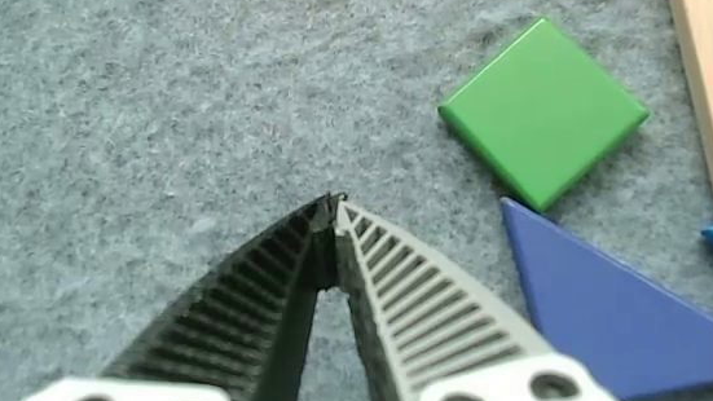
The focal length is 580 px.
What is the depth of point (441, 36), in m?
0.156
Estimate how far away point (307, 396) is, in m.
0.141
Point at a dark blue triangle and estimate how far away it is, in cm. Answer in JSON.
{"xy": [642, 340], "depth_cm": 12.2}
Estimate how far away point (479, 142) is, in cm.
13.8
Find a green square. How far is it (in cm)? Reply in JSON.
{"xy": [541, 113], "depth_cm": 13.7}
